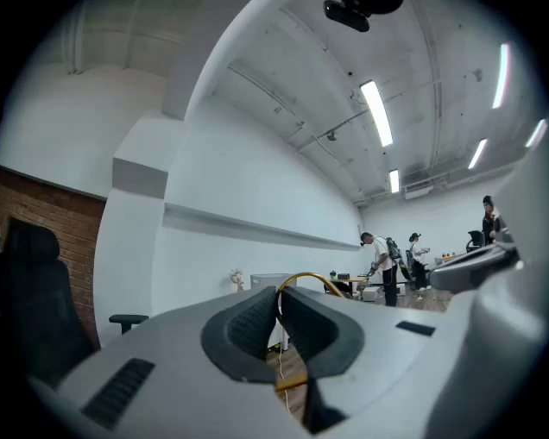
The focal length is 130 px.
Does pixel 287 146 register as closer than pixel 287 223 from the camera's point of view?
No

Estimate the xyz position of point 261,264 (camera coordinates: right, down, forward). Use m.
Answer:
(-0.138, 0.497, 1.387)

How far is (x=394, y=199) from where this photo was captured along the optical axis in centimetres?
380.1

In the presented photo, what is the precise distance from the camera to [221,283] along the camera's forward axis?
1.04m

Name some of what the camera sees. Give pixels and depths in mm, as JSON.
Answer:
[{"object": "hook", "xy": [311, 281], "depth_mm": 1904}]

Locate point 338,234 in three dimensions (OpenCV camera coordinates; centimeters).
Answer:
(140.1, 32.2, 265.2)

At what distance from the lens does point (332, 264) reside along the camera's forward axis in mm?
2498

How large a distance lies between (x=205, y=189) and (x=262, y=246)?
0.85 meters

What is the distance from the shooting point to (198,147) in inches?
40.70

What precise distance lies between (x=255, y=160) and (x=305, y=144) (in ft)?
4.11

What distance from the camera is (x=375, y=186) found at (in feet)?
11.99

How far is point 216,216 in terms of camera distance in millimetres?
1084

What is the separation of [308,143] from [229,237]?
2072 mm

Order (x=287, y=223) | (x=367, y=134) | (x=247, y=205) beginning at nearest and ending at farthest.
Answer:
1. (x=247, y=205)
2. (x=287, y=223)
3. (x=367, y=134)

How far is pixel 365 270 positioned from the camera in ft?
13.21

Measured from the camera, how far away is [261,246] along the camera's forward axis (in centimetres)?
144.7

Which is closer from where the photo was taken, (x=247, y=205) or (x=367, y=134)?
(x=247, y=205)

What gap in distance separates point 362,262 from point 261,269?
464.3 centimetres
